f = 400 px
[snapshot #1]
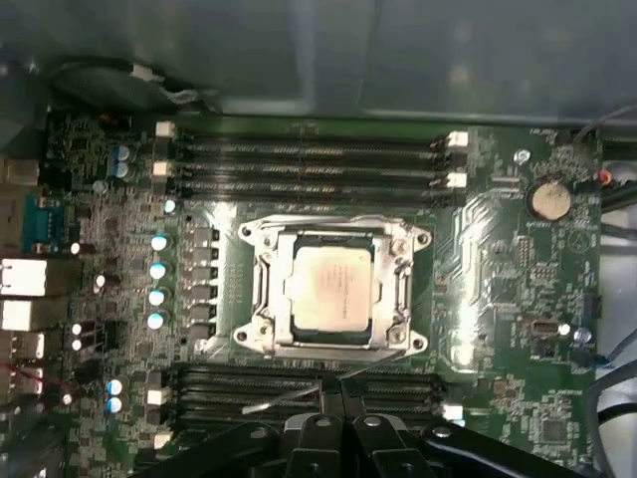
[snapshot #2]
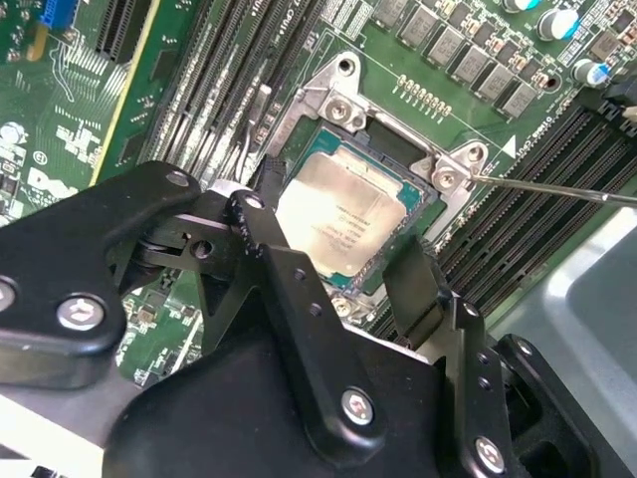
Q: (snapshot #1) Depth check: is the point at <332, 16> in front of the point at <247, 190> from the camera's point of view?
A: yes
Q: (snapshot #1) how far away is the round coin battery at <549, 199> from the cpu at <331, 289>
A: 12.5 cm
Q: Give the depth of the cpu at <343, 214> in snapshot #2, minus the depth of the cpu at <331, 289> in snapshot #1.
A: -5.6 cm
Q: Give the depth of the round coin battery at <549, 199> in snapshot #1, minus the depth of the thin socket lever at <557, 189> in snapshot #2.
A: 9.8 cm
